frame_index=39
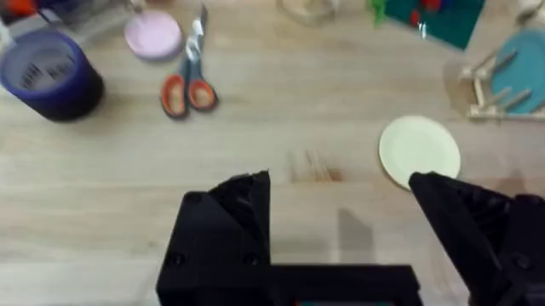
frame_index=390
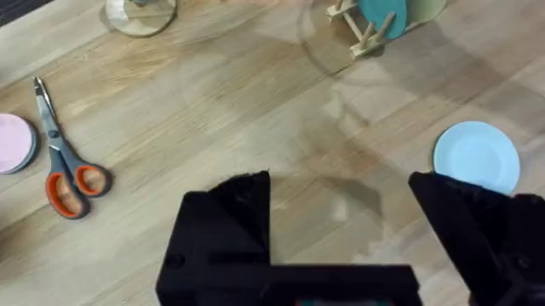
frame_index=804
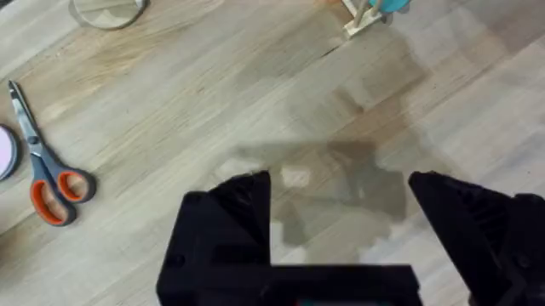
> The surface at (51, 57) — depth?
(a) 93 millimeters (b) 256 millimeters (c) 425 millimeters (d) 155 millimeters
(c) 425 millimeters
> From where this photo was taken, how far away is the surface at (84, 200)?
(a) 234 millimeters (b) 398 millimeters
(b) 398 millimeters
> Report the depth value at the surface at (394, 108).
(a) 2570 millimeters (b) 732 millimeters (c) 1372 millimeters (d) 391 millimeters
(d) 391 millimeters
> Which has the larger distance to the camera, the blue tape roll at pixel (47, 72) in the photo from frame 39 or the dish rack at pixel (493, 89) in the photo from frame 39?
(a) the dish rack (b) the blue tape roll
(a) the dish rack
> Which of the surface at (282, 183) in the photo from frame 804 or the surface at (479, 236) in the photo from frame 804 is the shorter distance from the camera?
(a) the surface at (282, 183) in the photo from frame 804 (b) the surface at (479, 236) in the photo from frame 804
(b) the surface at (479, 236) in the photo from frame 804
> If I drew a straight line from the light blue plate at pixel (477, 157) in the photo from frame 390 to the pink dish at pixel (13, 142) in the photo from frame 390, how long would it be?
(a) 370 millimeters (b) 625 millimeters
(b) 625 millimeters
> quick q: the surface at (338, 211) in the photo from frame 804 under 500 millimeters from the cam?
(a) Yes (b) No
(a) Yes
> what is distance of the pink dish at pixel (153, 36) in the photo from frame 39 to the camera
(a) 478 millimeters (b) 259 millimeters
(a) 478 millimeters
